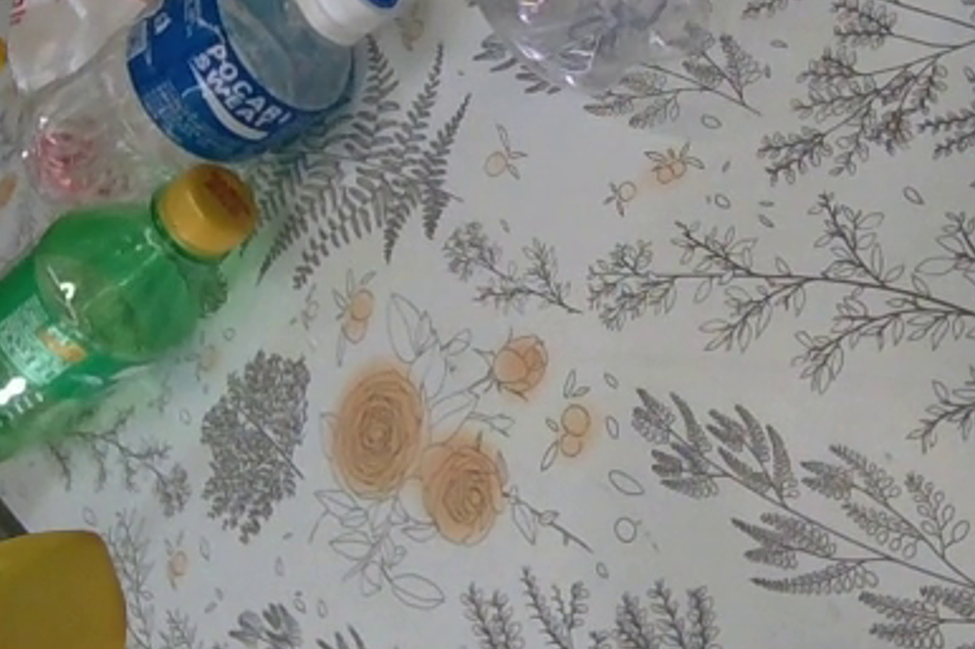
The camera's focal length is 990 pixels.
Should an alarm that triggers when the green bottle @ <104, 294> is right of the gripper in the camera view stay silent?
yes
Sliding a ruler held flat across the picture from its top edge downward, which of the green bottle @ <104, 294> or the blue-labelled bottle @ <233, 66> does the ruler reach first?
the blue-labelled bottle
